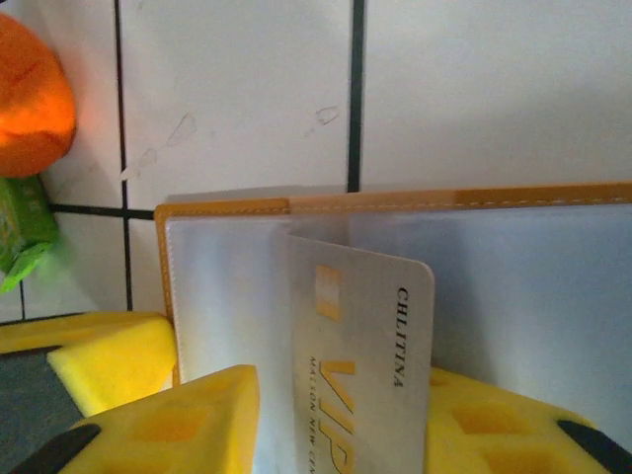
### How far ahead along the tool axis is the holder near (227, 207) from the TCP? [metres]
In the pointing direction, the distance still to close between the jaws and the holder near (227, 207) is 0.046 metres.

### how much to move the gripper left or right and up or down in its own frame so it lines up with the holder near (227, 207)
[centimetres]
Aligning the claw with the holder near (227, 207) in the gripper frame takes 3.0 centimetres left and 2.7 centimetres up.

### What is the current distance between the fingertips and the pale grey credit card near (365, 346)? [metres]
Distance from the claw tips to the pale grey credit card near (365, 346) is estimated at 0.026 metres.

